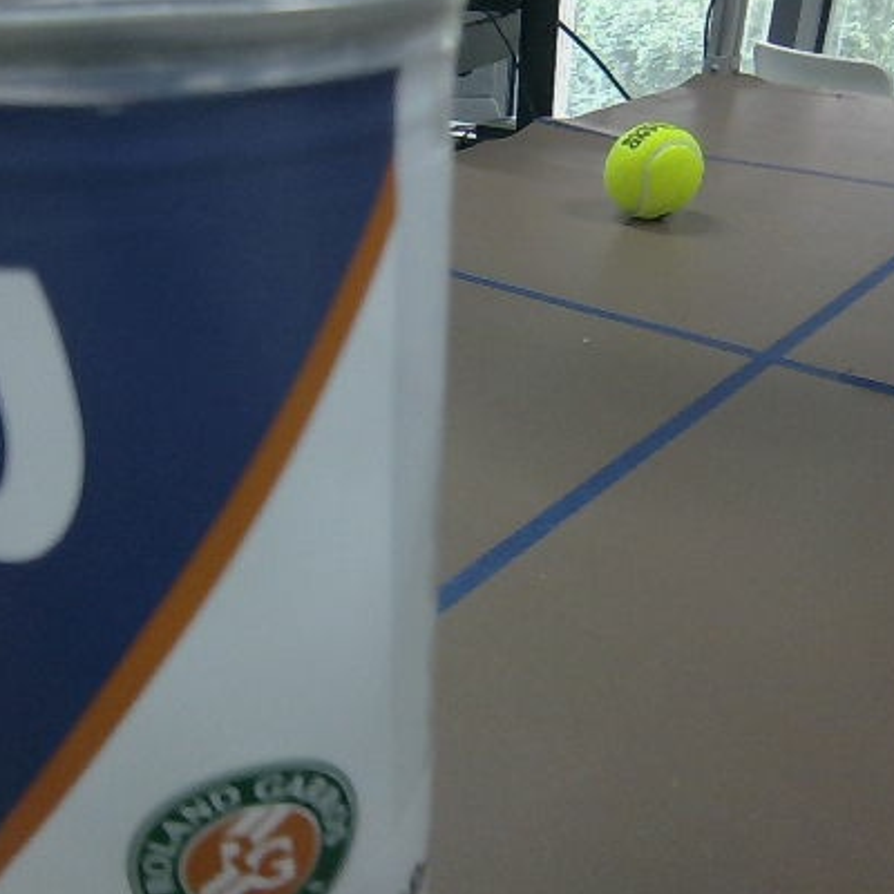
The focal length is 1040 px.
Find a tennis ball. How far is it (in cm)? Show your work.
Pixel: (655, 162)
Edge pixels: (604, 170), (702, 170)
Apparent size = 702 - 604 = 98 px
Physical size ~ 6.7 cm
Distance from the camera = focal length * physical size / apparent size = 1040 * 6.7 / 98 = 71.1 cm
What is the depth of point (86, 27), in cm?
8.8
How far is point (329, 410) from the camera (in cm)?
11.4
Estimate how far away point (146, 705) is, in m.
0.119
